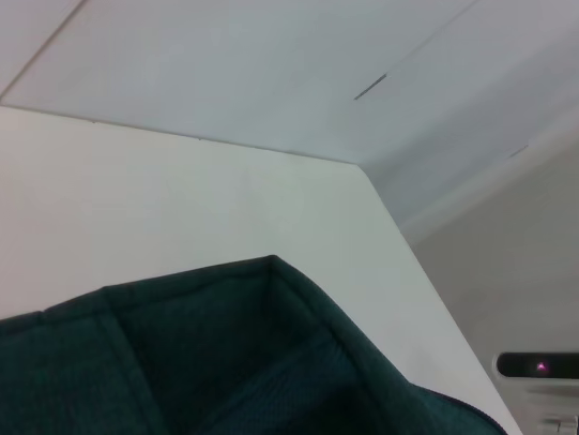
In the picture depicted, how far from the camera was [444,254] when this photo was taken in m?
1.55

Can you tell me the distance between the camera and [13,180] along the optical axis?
40.3 centimetres

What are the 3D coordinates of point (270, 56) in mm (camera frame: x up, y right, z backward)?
(132, -16, -535)

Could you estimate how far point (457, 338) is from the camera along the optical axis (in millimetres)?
834

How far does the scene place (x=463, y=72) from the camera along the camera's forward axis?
2.560ft

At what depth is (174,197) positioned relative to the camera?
1.727 ft

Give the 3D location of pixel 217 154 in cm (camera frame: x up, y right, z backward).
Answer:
(6.0, -6.8, -62.2)

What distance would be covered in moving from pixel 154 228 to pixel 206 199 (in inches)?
3.39

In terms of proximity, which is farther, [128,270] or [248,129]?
[248,129]

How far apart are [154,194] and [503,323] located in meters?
1.18

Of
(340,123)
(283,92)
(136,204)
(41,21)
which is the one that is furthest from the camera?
(340,123)

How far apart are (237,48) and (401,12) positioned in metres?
0.17

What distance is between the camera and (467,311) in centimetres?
153.0

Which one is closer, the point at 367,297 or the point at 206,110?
the point at 206,110

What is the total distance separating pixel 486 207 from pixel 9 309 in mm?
1300

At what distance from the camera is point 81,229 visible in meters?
0.42

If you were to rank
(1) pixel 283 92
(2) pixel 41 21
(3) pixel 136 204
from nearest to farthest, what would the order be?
(2) pixel 41 21 < (3) pixel 136 204 < (1) pixel 283 92

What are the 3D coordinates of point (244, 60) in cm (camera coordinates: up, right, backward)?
(12.6, -3.6, -52.3)

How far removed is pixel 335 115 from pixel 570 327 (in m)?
0.98

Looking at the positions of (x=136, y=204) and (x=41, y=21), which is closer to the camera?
(x=41, y=21)

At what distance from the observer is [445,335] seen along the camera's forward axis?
807mm

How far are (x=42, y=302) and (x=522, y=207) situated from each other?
4.206 feet

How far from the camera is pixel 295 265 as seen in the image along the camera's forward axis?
0.62 m
